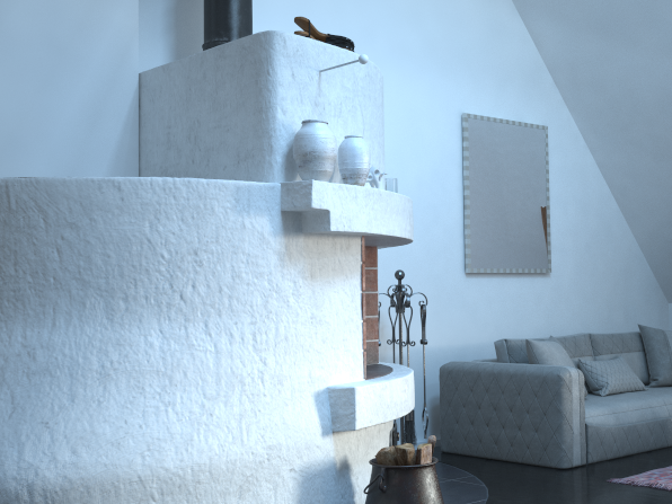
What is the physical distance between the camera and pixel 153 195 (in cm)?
432

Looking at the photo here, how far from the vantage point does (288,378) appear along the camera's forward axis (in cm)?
454

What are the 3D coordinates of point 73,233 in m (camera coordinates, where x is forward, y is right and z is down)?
(4.27, -1.08, -0.08)

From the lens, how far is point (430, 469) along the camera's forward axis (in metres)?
4.57

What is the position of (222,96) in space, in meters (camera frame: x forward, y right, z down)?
(4.90, -0.54, -0.75)

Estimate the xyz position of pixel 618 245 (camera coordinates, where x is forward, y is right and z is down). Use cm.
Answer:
(854, 246, -6)

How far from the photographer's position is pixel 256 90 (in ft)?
15.4

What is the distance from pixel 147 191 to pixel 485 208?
12.0 ft

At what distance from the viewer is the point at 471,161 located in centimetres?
737

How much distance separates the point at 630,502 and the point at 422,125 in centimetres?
317

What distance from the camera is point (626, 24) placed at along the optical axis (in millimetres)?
7260

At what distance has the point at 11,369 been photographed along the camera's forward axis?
414 cm

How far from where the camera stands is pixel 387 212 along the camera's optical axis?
495 centimetres

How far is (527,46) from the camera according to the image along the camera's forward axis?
7.87 metres

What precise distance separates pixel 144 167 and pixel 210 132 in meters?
0.66

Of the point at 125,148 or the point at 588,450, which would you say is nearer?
the point at 125,148

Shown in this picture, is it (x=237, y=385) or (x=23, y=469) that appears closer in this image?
(x=23, y=469)

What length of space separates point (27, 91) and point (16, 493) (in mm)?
2186

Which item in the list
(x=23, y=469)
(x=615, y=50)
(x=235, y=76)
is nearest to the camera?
(x=23, y=469)

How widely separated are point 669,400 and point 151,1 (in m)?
4.29

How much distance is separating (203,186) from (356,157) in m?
0.77

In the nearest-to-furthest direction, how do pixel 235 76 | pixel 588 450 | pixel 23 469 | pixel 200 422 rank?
pixel 23 469, pixel 200 422, pixel 235 76, pixel 588 450

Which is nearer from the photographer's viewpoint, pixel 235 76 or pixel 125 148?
pixel 235 76
